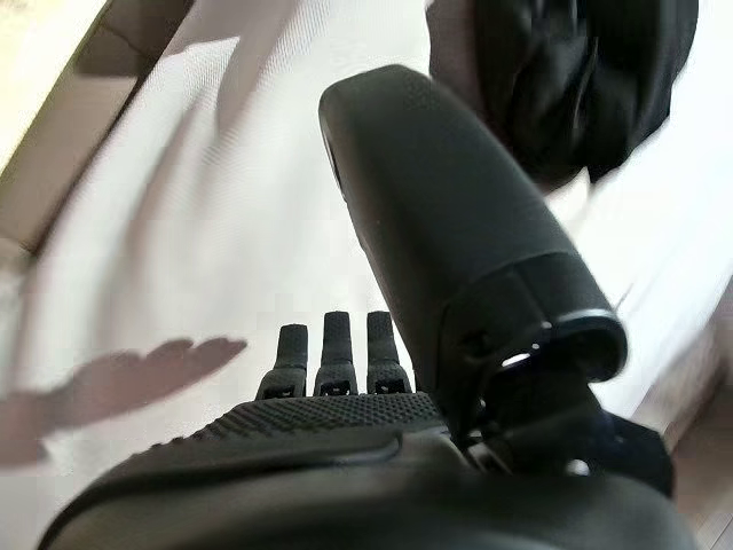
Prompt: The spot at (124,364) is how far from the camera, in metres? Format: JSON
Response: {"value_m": 0.318}

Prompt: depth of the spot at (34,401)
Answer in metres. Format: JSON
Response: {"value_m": 0.303}

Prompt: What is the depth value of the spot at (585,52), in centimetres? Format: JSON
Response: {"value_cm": 30.7}

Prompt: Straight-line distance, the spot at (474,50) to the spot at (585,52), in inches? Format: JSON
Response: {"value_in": 3.7}

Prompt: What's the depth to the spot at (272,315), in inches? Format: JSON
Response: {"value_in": 13.6}

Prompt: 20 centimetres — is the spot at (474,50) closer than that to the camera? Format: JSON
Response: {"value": false}

